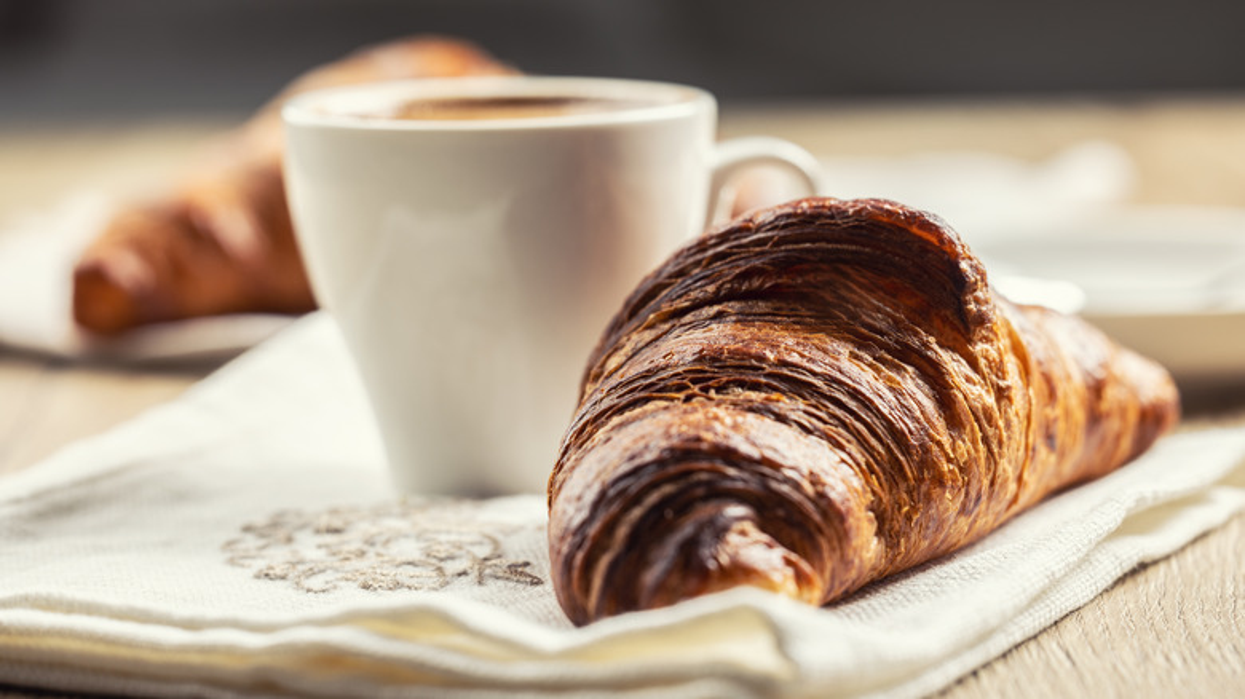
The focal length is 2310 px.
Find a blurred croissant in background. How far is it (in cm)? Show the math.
Pixel: (233, 213)
Opposite edges: (83, 327), (457, 40)
Span in pixels = √((457 − 83)² + (327 − 40)²) = 471 px
Real span ≈ 14.0 cm
Depth = focal length × real span / span in pixels = 2310 × 14.0 / 471 = 68.7 cm
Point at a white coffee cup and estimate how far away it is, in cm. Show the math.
Pixel: (494, 249)
Opposite edges: (312, 379), (685, 86)
Span in pixels = √((685 − 312)² + (379 − 86)²) = 474 px
Real span ≈ 9.1 cm
Depth = focal length × real span / span in pixels = 2310 × 9.1 / 474 = 44.3 cm
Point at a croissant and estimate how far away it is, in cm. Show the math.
Pixel: (827, 414)
Opposite edges: (549, 481), (1158, 366)
Span in pixels = √((1158 − 549)² + (481 − 366)²) = 620 px
Real span ≈ 10.1 cm
Depth = focal length × real span / span in pixels = 2310 × 10.1 / 620 = 37.6 cm
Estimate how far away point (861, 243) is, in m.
0.387
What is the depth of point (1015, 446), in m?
0.396
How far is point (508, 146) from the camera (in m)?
0.429
